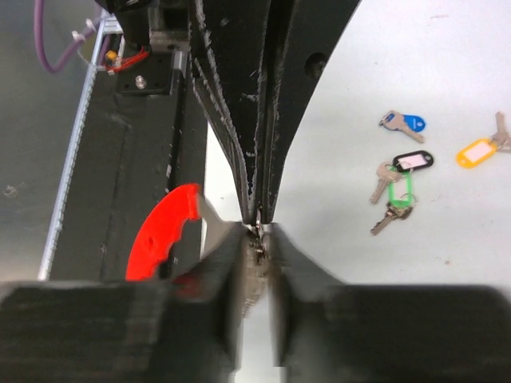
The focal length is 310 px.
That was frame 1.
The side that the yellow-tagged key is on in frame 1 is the right.
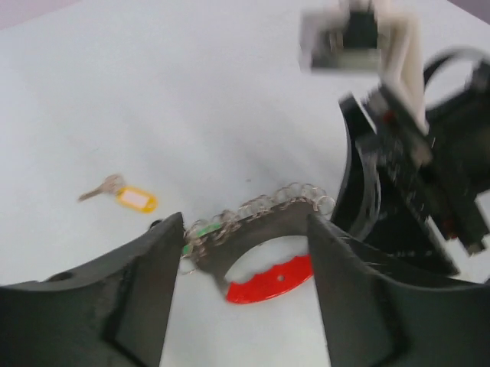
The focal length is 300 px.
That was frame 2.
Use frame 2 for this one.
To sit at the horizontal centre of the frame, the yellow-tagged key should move right.
